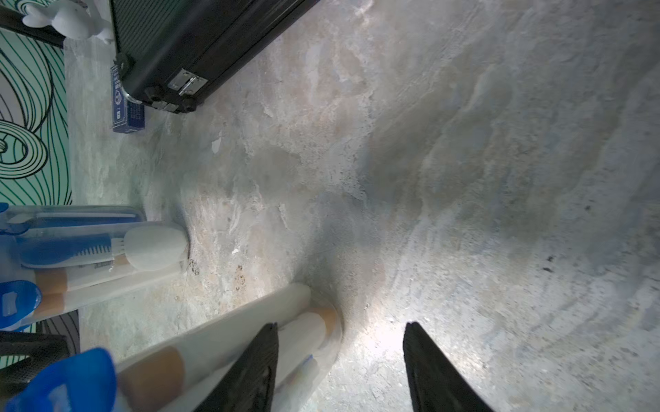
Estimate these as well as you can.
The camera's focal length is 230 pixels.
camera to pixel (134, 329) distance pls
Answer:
37.7 centimetres
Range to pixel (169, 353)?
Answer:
10.9 centimetres
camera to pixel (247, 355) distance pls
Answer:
7.6 centimetres
